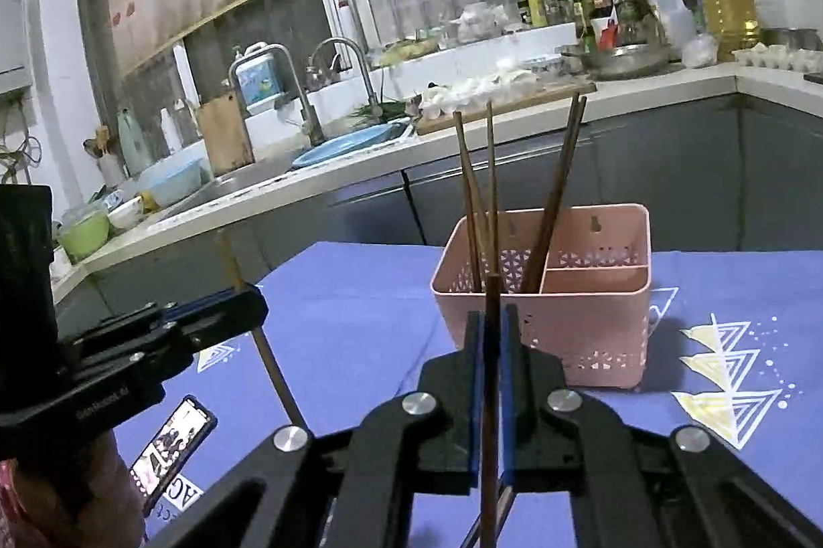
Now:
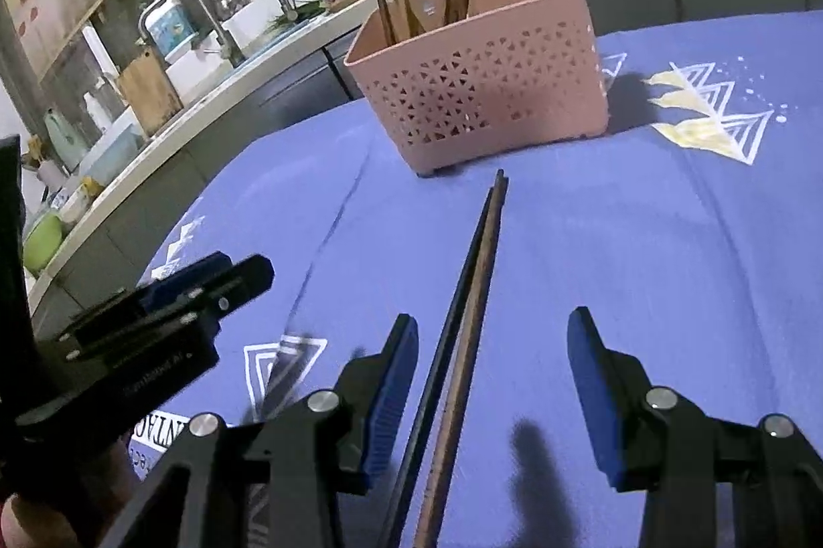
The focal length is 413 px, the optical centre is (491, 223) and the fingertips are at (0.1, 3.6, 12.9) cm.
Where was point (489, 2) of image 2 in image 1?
[568, 245]
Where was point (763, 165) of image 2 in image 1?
[749, 453]
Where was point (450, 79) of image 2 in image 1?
[519, 330]
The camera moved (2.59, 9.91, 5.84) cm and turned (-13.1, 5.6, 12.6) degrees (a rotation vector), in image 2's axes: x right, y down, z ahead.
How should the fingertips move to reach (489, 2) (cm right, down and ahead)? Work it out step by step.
Same point in image 1: (568, 245)
Lens distortion: too large to triangulate
Depth ≈ 29.2 cm
Right of the camera ≈ -0.2 cm
Down from the camera ≈ -17.4 cm
Offset = (right, down, depth) - fingertips = (-0.2, -17.4, 29.2) - (0.1, 3.6, 12.9) = (-0.3, -21.0, 16.3) cm
Would closing now pinch that exact spot? no
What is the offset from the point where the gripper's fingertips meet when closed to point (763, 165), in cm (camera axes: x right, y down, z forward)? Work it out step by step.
Same point in image 1: (749, 453)
Lens distortion: too large to triangulate
Depth ≈ 19.9 cm
Right of the camera ≈ 15.6 cm
Down from the camera ≈ -3.3 cm
Offset = (right, down, depth) - fingertips = (15.6, -3.3, 19.9) - (0.1, 3.6, 12.9) = (15.5, -6.9, 7.0) cm
Would closing now pinch that exact spot? no
